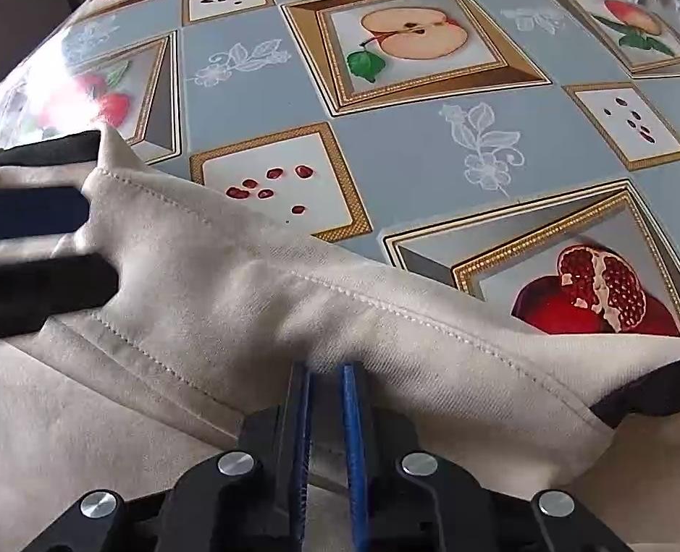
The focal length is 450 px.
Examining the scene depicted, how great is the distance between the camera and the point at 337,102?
0.705 feet

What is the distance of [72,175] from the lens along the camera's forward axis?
0.604ft

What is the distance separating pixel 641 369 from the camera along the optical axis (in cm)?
10.2

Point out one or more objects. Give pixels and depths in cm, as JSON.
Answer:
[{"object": "fruit-print tablecloth", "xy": [473, 142], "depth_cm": 20.0}]

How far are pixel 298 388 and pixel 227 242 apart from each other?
0.061 meters

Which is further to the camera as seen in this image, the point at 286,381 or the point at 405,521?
the point at 286,381

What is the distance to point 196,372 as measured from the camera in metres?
0.124

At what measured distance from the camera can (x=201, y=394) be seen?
123mm

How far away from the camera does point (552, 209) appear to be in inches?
7.09

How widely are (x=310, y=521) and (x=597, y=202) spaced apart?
0.179 meters

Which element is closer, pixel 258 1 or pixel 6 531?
pixel 6 531

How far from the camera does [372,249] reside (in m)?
0.171

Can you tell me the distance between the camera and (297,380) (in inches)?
4.36

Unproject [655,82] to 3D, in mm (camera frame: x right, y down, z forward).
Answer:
(222, -133, 231)

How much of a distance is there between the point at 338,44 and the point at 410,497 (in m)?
0.247

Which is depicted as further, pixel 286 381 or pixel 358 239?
pixel 358 239

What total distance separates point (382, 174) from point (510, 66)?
123mm

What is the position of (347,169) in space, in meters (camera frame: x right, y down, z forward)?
(0.004, -0.047, 0.192)
